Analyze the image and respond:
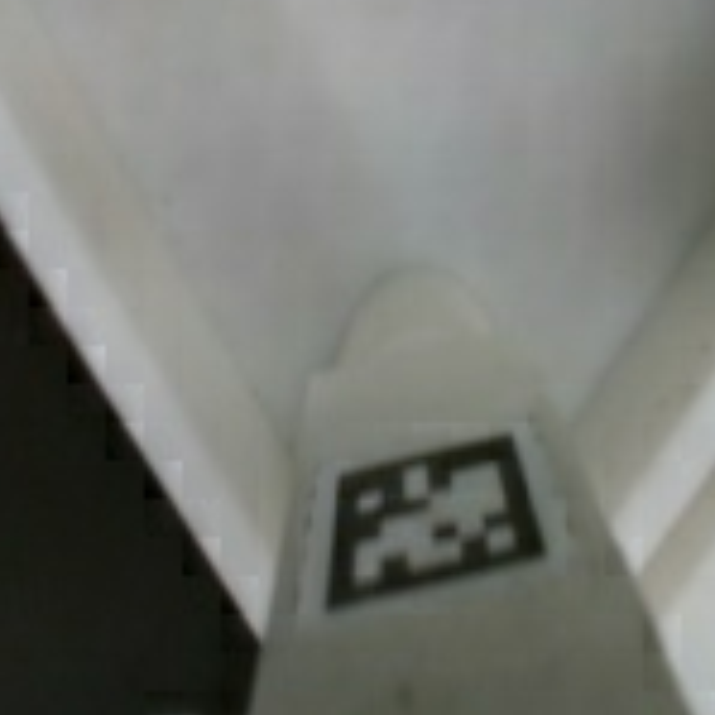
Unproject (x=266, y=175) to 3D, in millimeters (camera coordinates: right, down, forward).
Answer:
(-16, -18, 132)

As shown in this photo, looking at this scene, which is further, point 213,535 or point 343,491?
point 213,535

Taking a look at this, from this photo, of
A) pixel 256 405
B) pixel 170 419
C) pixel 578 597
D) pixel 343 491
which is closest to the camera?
pixel 578 597

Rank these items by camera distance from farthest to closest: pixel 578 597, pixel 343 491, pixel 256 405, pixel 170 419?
1. pixel 256 405
2. pixel 170 419
3. pixel 343 491
4. pixel 578 597

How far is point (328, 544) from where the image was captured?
0.249ft

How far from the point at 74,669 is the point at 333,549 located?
0.092 meters

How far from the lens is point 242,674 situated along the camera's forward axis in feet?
0.485

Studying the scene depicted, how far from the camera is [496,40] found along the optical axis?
0.419 ft

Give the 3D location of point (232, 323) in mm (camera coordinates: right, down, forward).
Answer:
(-22, -3, 136)

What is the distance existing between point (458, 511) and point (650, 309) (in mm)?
73

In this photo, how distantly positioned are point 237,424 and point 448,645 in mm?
72

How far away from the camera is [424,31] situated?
0.419 ft

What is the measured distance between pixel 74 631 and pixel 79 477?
0.017m

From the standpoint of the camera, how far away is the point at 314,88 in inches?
5.11

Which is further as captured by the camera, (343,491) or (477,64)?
(477,64)

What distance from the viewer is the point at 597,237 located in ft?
0.434

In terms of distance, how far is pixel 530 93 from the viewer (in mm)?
129

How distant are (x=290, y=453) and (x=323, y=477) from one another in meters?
0.054

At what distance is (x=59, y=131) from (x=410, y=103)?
55 millimetres

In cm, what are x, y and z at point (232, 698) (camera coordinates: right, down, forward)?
(-2.4, 3.7, 14.9)

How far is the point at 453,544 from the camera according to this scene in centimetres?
7.2

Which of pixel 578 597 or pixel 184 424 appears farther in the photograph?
pixel 184 424

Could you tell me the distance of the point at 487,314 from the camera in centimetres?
13.4
